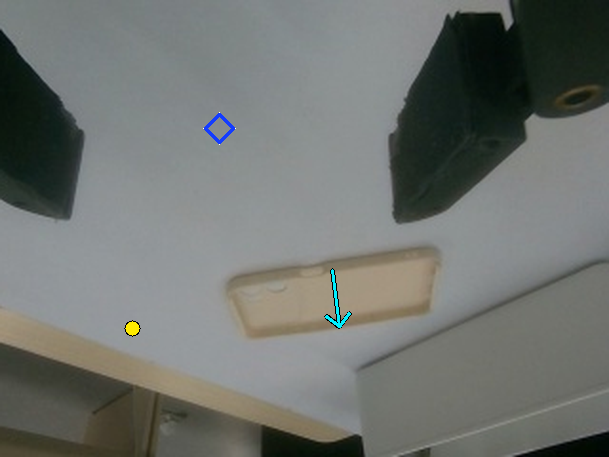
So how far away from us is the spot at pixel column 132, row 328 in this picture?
Approximately 35.8cm
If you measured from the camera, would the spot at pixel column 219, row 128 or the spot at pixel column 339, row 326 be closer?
The spot at pixel column 219, row 128
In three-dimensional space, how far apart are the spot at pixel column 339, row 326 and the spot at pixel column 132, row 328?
Approximately 18.5cm
